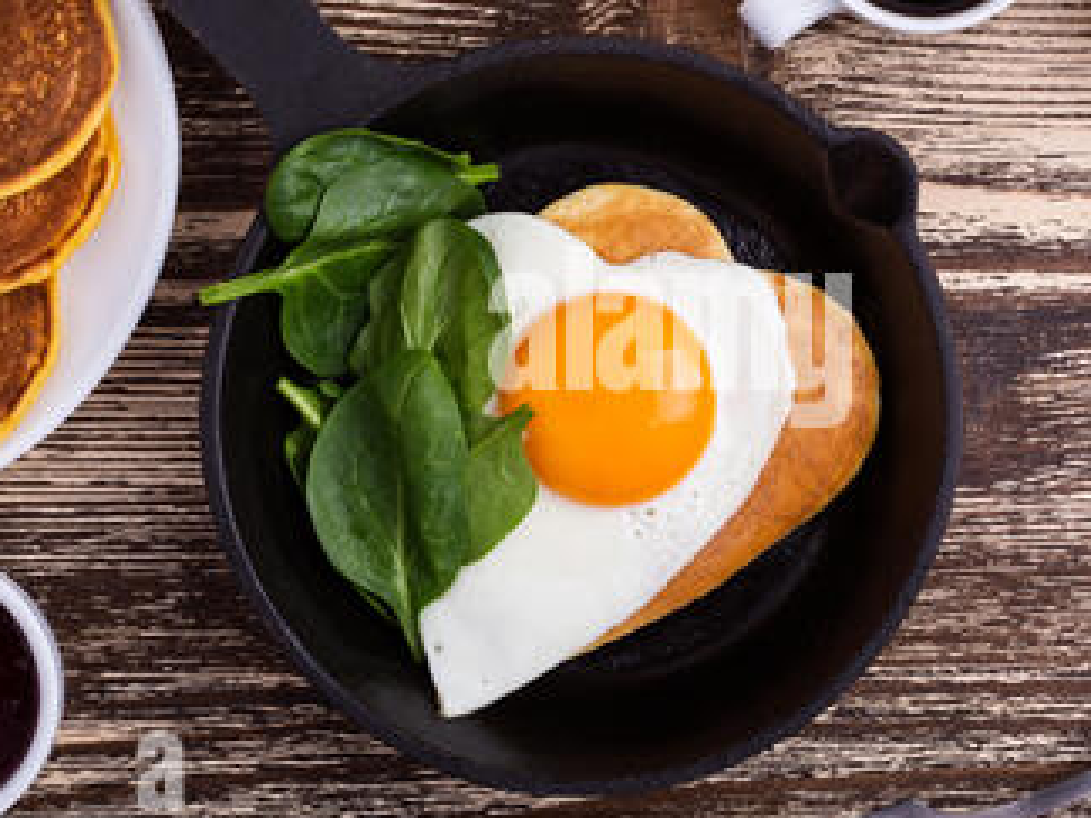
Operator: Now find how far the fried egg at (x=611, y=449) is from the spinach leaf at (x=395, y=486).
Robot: 0.044 metres
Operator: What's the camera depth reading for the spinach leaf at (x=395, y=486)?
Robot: 0.428 metres.
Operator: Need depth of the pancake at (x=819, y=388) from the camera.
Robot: Approximately 0.458 metres.
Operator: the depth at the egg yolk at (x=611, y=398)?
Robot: Around 0.434 metres.
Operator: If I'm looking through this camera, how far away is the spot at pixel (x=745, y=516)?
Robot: That's 0.461 metres.
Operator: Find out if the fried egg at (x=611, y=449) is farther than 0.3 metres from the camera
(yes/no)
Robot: Yes
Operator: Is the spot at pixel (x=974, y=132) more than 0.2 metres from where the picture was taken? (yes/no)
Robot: Yes
